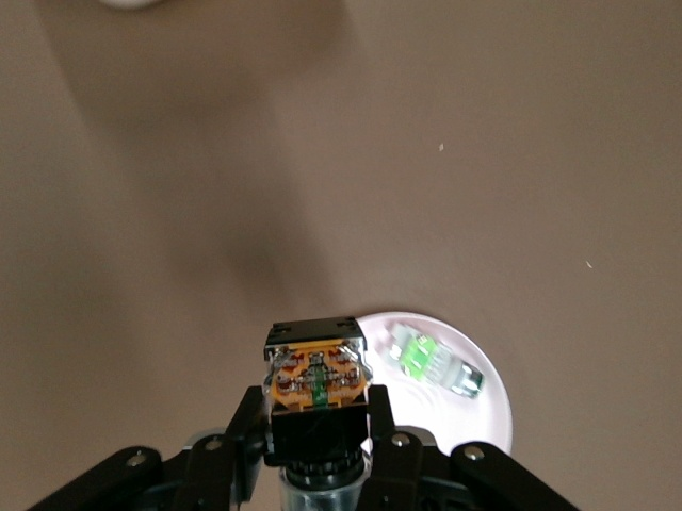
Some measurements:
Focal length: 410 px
How far away from the viewer does the surface at (80, 172) sit? Give it in cm. Reply in plain English. The surface at (80, 172) sits about 35.8cm away.
Say the depth of the surface at (80, 490). Give it in cm. Reply in plain English. Approximately 9.6cm.
So how far away from us is the surface at (21, 351) in this picture? Give it in cm. Reply in plain English. The surface at (21, 351) sits about 35.0cm away.
the depth at the switch located at (317, 383)? Give it in cm. Reply in plain English. It's roughly 13.5cm from the lens.
How far is the surface at (80, 172) away from the pink plate located at (484, 411)? Give it in cm. Reply in plain English. Roughly 40.6cm.
Distance of the pink plate located at (484, 411) from the lens? Give it in cm. Reply in plain English. About 34.8cm.
What's the distance to the surface at (323, 114) from the camera position? Give it in cm. Reply in plain English. Its depth is about 36.3cm.
Along the viewing direction, how far away is the surface at (392, 314)? Give it in cm. Reply in plain English. Somewhere near 34.3cm.
